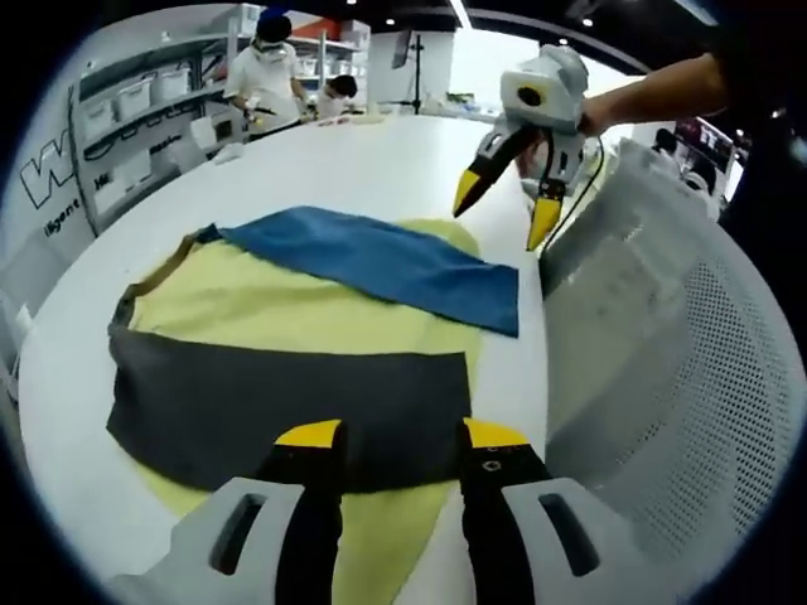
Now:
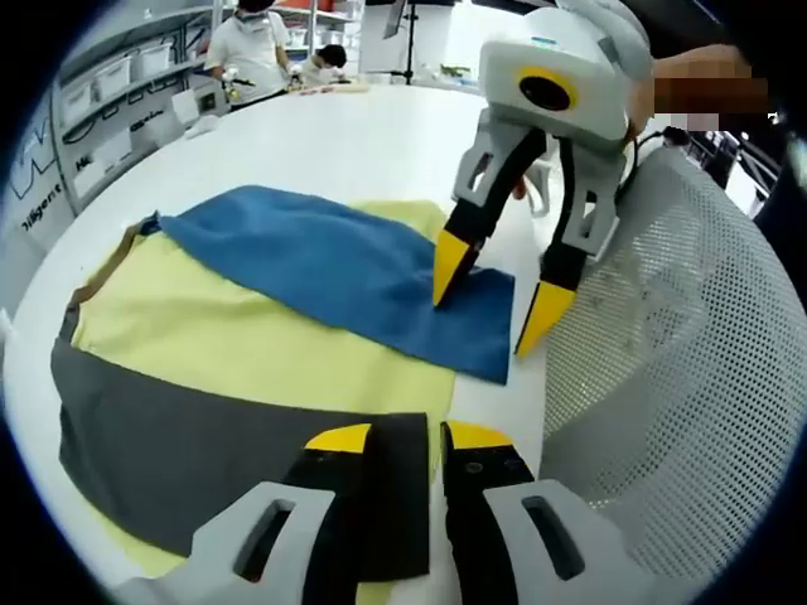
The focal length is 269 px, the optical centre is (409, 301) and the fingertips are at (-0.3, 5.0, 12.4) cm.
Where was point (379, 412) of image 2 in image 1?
[431, 353]
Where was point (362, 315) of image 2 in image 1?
[412, 294]
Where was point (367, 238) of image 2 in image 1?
[410, 245]
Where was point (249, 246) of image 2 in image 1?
[315, 249]
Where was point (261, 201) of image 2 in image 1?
[317, 217]
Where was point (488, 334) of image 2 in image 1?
[503, 305]
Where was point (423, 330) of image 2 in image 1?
[457, 303]
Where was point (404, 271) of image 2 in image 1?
[440, 266]
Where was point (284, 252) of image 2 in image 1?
[347, 254]
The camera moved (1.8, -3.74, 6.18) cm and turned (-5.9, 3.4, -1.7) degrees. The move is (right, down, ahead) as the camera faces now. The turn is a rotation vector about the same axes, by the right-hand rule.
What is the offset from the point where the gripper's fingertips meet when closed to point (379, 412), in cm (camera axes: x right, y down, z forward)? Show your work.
Same point in image 1: (431, 353)
Lens distortion: too large to triangulate
Depth by eye ≈ 12.7 cm
Right of the camera ≈ -1.5 cm
Down from the camera ≈ 5.6 cm
From the fingertips = (right, down, depth) - fingertips = (-1.5, 5.6, 12.7) - (-0.3, 5.0, 12.4) = (-1.2, 0.6, 0.3) cm
Between the fingers? yes
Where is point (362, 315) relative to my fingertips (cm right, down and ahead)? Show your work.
Same point in image 1: (412, 294)
Lens distortion: small
Corrected for the turn = (412, 294) rotated by (5.9, -3.4, 1.7) degrees = (397, 266)
Disparity in y = 266 - 315 = -49 px
Pixels from centre = 266 - 301 = -35 px
Depth = (focal length · move down - pixels from centre · move ahead) / disparity = (269 · (-3.74) - (-35) · 6.18) / (-49) = (-1006.06 - (-216.3)) / (-49) = -789.76 / (-49) = 16.1 cm
Right of the camera = (x - centre x) · depth / focal length = (362 - 409) · 16.1 / 269 = -2.8 cm
Down from the camera = (y - centre y) · depth / focal length = (315 - 301) · 16.1 / 269 = 0.8 cm
From the fingertips = (right, down, depth) - fingertips = (-2.8, 0.8, 16.1) - (-0.3, 5.0, 12.4) = (-2.5, -4.2, 3.7) cm
Between the fingers? no
